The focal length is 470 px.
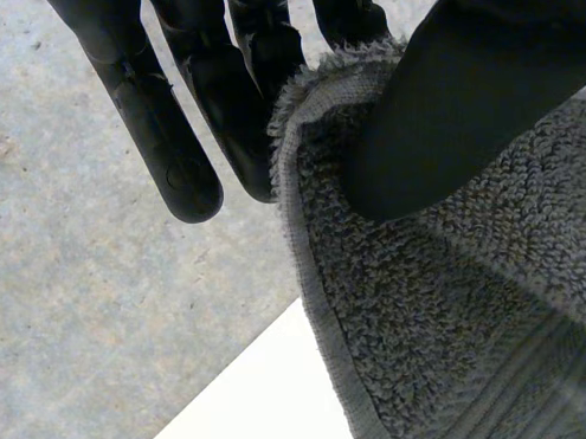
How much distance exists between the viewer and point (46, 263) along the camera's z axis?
615 mm

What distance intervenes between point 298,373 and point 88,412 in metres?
0.306

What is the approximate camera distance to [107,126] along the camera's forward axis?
63.6 centimetres

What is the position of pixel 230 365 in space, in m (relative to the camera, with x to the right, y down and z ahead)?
(-0.089, 0.208, 0.678)

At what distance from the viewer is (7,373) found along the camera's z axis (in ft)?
1.976

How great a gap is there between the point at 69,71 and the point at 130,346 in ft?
1.225

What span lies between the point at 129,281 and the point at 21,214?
15.5 cm

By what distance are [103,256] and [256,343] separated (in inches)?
9.49

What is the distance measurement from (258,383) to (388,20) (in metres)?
0.605

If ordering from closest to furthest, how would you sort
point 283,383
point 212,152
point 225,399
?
point 283,383 < point 225,399 < point 212,152

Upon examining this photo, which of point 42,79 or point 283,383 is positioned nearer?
point 283,383

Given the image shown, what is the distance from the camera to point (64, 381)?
62.0cm

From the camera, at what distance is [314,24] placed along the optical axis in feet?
2.371

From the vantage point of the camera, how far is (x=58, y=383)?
2.029 ft

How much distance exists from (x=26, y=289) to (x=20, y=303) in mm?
19

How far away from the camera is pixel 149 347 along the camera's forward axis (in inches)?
25.61

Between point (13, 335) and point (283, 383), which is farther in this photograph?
point (13, 335)

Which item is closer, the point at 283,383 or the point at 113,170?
the point at 283,383

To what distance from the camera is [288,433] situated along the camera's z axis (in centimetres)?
43.4

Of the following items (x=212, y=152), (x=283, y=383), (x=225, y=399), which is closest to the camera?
(x=283, y=383)

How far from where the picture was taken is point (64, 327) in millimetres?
620

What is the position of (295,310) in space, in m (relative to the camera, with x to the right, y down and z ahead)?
(0.004, 0.131, 0.675)

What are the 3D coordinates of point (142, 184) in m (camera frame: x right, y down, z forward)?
(-0.204, -0.049, 0.650)
